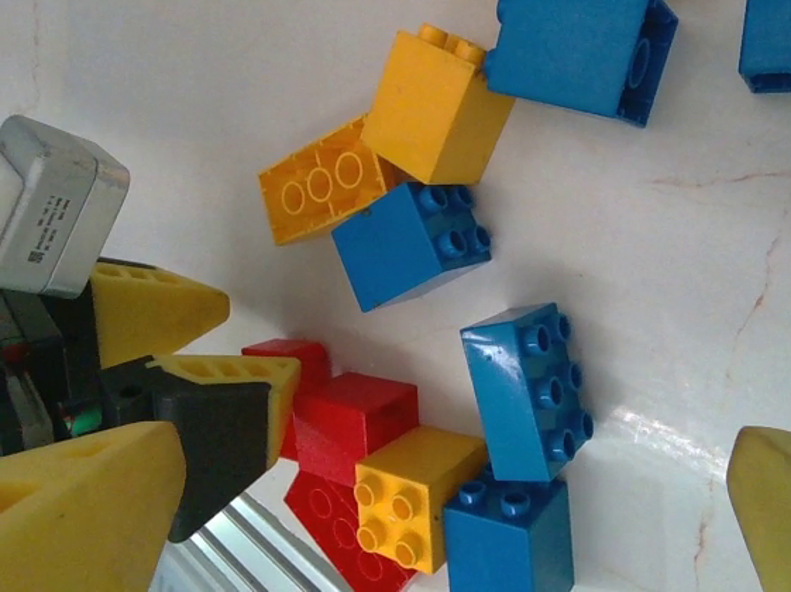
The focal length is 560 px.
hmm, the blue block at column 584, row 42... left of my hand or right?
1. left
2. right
2
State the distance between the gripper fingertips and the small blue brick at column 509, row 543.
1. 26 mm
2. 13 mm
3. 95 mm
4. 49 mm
3
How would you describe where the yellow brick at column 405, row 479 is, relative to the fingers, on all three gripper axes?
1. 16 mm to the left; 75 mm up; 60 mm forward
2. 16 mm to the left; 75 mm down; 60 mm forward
2
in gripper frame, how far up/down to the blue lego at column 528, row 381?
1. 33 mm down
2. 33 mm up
1
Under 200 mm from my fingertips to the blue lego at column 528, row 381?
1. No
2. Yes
2
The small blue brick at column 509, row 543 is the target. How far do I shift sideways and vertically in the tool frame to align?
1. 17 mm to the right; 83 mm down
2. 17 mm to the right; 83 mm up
1
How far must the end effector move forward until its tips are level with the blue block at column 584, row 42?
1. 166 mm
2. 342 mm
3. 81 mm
3
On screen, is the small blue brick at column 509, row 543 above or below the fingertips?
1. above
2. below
2
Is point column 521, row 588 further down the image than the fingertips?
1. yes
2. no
1
